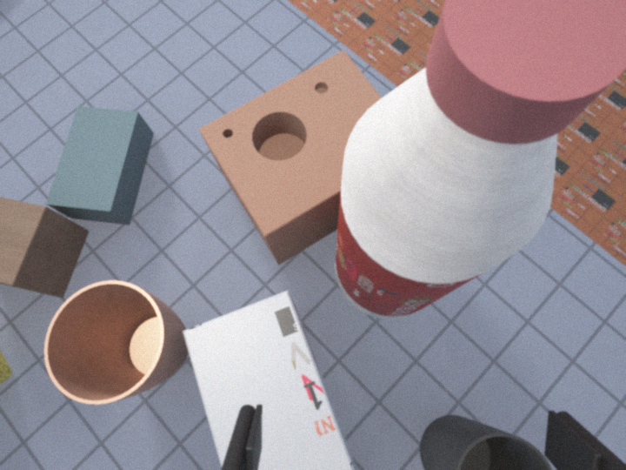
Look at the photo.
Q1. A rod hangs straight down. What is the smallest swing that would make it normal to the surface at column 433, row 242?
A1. ~65°

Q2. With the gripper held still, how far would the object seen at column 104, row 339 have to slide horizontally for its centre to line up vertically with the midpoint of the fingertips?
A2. ~11.6 cm

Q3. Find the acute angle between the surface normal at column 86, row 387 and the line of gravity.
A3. ~87°

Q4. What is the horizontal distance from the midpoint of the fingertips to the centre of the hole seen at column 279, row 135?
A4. ~13.1 cm

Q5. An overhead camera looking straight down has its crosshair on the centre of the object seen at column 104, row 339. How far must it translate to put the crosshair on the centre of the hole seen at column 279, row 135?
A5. ~11.6 cm

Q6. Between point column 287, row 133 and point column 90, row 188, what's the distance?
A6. ~11.2 cm

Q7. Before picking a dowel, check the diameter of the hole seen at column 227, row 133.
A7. ~0.5 cm

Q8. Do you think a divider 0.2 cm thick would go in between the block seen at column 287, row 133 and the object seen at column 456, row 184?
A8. Yes

